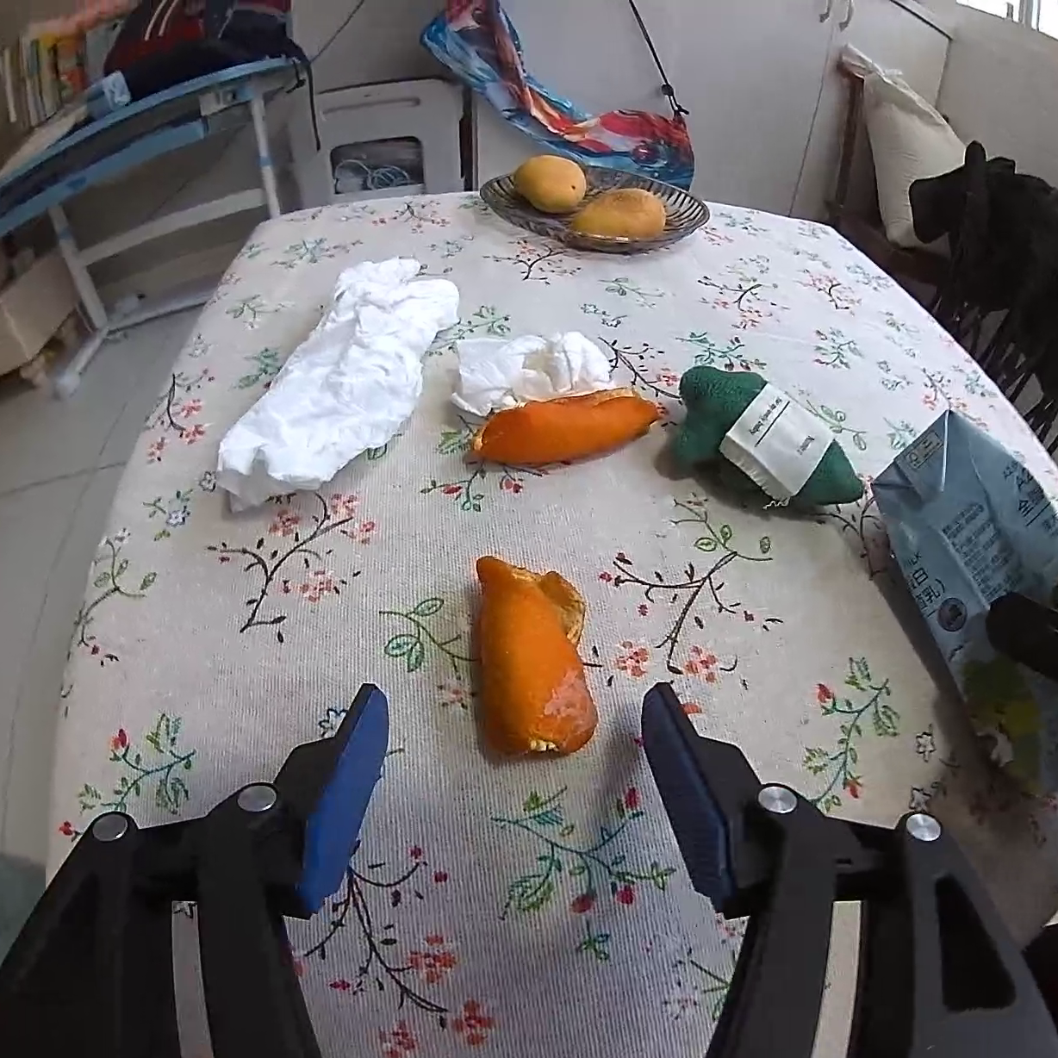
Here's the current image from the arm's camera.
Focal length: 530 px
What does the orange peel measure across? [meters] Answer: Best guess: 0.023 m.
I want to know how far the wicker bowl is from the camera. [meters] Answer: Close to 0.266 m.
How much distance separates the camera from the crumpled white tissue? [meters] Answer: I'd estimate 0.172 m.
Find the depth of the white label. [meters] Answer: Approximately 0.151 m.
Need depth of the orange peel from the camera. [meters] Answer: 0.113 m.
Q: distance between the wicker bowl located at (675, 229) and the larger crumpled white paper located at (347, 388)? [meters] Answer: Around 0.236 m.
